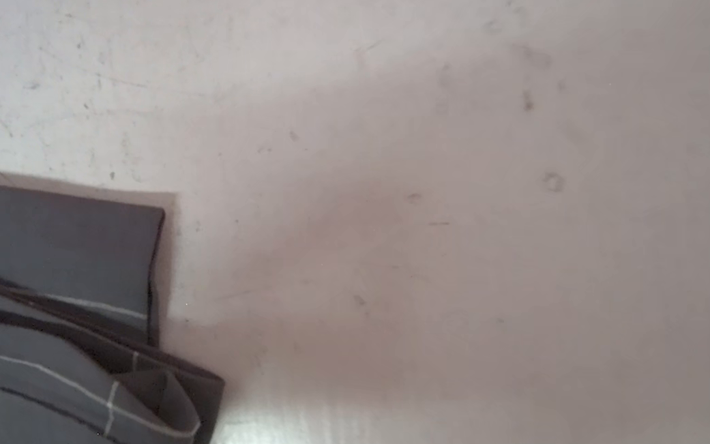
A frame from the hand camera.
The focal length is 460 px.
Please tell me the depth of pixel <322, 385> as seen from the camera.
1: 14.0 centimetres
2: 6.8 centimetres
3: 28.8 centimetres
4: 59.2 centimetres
1
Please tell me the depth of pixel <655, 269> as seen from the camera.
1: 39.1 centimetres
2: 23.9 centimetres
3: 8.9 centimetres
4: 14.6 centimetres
4
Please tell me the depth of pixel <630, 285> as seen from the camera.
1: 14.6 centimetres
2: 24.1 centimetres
1
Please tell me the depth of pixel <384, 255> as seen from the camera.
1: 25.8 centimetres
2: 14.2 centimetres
2
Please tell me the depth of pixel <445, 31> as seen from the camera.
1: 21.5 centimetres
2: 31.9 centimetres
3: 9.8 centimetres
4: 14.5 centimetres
4
